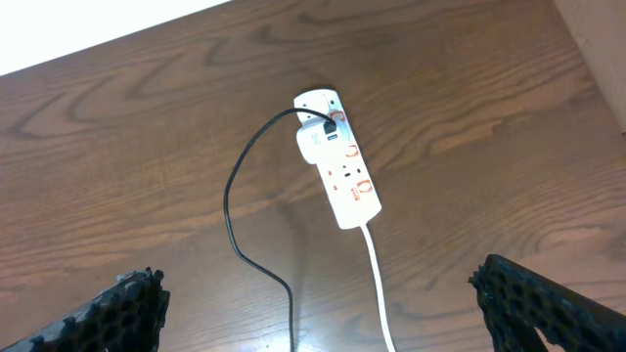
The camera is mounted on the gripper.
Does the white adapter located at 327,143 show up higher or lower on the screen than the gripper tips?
higher
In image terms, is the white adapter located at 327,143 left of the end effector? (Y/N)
N
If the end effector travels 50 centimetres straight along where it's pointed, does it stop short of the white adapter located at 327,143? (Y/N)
N
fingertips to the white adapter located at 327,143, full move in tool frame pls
2.0 centimetres to the right, 6.7 centimetres down, 33.1 centimetres forward
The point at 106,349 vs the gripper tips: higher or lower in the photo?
lower
